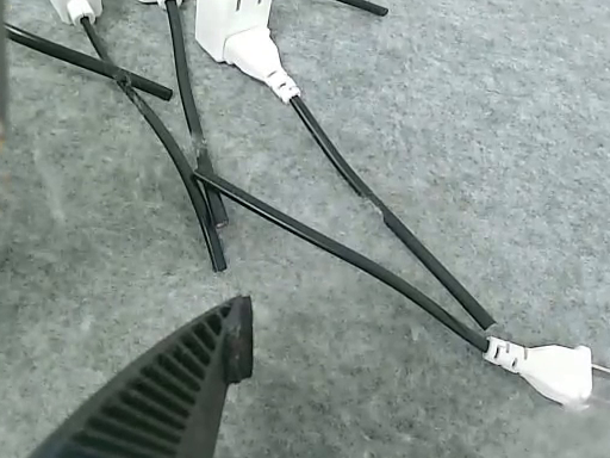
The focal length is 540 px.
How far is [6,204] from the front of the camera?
0.629ft

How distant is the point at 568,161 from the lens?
27.7cm

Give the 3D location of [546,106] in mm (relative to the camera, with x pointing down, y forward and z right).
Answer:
(-67, 295, 132)

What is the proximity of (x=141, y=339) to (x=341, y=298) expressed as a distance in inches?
2.92

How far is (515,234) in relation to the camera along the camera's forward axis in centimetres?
24.4

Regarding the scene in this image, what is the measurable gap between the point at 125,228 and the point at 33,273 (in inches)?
1.34

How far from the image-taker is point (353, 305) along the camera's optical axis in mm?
206

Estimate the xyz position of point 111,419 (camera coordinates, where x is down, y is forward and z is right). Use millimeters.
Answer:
(29, 81, -29)

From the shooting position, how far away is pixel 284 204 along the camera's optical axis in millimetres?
222

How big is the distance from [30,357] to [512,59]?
0.284 m

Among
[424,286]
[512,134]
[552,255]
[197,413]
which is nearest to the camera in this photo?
[197,413]

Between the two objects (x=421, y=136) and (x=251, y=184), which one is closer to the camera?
(x=251, y=184)

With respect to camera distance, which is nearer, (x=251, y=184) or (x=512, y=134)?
(x=251, y=184)

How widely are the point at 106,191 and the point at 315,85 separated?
4.43 inches

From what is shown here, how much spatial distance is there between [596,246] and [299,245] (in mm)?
143

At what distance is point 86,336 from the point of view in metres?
0.177

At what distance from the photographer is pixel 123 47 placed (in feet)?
0.795

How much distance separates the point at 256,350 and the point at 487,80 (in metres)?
0.200

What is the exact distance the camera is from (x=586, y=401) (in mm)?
211

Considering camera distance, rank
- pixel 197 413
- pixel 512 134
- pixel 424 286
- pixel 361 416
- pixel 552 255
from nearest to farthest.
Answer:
1. pixel 197 413
2. pixel 361 416
3. pixel 424 286
4. pixel 552 255
5. pixel 512 134

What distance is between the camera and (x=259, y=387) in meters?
0.182

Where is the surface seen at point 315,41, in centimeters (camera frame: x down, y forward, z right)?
(-9.7, 27.6, 0.5)
